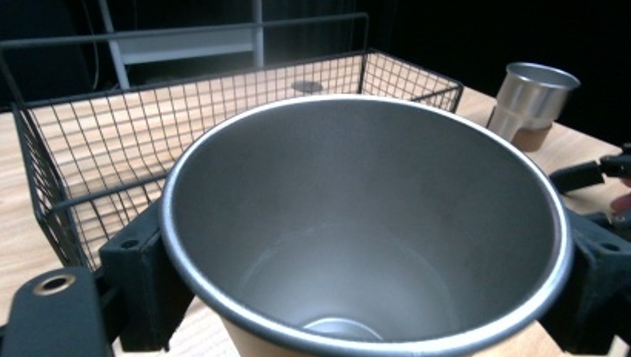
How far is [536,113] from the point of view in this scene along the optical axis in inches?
14.88

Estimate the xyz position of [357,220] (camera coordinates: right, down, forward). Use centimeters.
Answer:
(1.6, 1.6, 12.9)

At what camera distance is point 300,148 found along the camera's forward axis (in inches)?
4.28

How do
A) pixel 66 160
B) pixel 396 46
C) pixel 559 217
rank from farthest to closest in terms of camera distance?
pixel 396 46 → pixel 66 160 → pixel 559 217

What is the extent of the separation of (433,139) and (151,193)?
26.2cm

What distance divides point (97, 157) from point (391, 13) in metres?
1.426

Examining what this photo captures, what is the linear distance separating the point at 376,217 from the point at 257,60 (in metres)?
1.946

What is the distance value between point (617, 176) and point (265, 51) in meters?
2.267

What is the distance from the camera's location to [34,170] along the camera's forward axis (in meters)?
0.195

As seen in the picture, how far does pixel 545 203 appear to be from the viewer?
71mm

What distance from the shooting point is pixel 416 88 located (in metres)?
0.551

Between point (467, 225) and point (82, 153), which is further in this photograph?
point (82, 153)

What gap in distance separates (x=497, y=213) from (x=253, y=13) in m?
1.985

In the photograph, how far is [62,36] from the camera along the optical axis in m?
1.256

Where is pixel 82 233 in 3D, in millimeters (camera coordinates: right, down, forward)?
(-174, 41, 246)

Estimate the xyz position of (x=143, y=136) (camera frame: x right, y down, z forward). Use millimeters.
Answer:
(-189, -47, 367)

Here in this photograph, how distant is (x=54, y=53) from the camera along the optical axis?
1.299 metres

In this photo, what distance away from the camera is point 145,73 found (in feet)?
6.530

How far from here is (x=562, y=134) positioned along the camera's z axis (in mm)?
453

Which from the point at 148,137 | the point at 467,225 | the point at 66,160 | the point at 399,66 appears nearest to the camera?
the point at 467,225

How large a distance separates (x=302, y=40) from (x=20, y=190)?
2.375 metres

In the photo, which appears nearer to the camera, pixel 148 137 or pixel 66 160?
pixel 66 160

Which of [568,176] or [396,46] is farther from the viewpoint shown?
[396,46]
